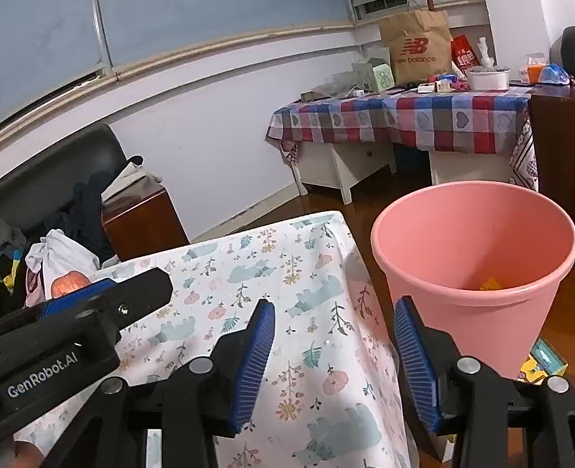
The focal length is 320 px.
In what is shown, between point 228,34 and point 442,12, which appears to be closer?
point 442,12

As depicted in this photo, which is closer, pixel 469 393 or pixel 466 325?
pixel 469 393

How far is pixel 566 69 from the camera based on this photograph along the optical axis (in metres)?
0.729

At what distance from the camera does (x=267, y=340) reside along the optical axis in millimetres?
105

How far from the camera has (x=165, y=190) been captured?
697 millimetres

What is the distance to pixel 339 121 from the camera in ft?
4.292

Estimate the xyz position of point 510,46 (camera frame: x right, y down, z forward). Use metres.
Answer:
(0.974, -0.858, 0.968)

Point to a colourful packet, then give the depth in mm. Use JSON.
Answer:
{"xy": [542, 361], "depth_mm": 314}

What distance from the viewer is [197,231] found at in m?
1.595

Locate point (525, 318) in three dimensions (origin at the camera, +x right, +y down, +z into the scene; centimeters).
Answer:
(20.1, 7.6, 20.7)

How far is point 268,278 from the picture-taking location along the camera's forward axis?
384 mm

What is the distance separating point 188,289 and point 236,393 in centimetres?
36.7

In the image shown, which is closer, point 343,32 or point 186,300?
point 186,300

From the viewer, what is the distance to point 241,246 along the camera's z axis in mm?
462

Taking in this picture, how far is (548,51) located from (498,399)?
1.560 meters

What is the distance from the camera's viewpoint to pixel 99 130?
1.058 m

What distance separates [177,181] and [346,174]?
0.845 m

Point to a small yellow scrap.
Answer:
(490, 284)

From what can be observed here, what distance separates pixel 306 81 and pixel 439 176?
1.043 meters
